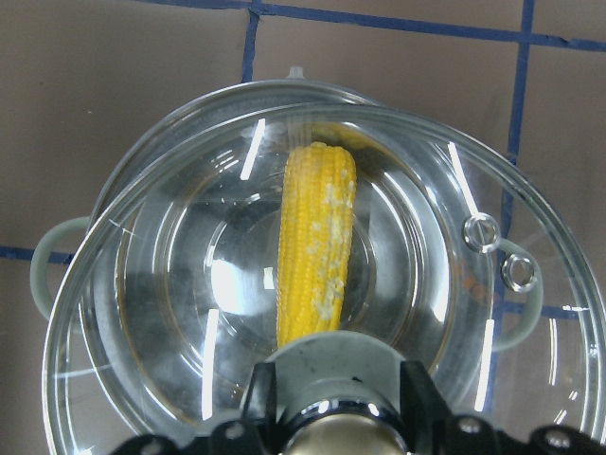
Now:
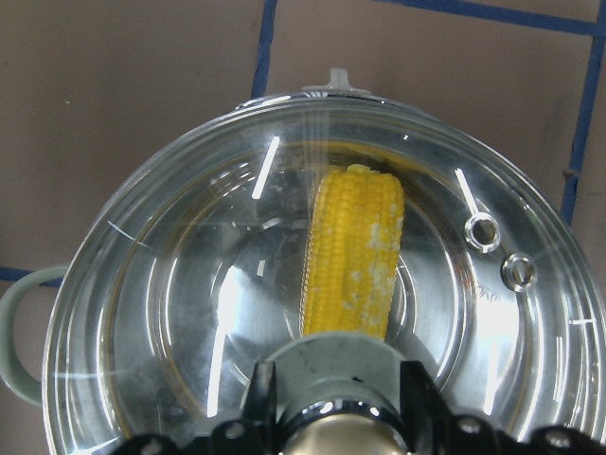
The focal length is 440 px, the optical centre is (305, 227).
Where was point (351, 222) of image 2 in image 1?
[311, 184]
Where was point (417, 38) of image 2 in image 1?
[372, 50]
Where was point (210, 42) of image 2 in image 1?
[203, 59]
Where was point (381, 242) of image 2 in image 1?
[335, 200]
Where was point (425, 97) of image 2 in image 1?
[381, 97]
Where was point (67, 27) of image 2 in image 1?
[89, 52]
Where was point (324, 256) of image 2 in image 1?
[291, 213]
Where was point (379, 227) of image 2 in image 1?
[332, 187]
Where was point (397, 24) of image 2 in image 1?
[355, 39]
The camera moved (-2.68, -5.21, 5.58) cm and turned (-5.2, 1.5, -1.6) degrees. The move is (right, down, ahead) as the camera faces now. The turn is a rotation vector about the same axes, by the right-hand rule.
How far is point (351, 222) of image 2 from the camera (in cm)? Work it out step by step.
In image 1: (311, 184)
Lens distortion: small
Corrected for the turn = (311, 184) rotated by (5.2, -1.5, 1.6) degrees = (301, 143)
Disparity in y = 143 - 222 = -79 px
Pixels from centre = 143 - 227 = -84 px
Depth = (focal length · move down - pixels from centre · move ahead) / disparity = (440 · (-5.21) - (-84) · 5.58) / (-79) = (-2292.4 - (-468.72)) / (-79) = -1823.68 / (-79) = 23.1 cm
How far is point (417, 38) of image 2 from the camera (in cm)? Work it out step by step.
In image 1: (372, 50)
Lens distortion: small
Corrected for the turn = (372, 50) rotated by (5.2, -1.5, 1.6) degrees = (368, 4)
Disparity in x = 368 - 417 = -49 px
Pixels from centre = 368 - 305 = 63 px
Depth = (focal length · move right - pixels from centre · move ahead) / disparity = (440 · (-2.68) - 63 · 5.58) / (-49) = (-1179.2 - 351.54) / (-49) = -1530.74 / (-49) = 31.2 cm
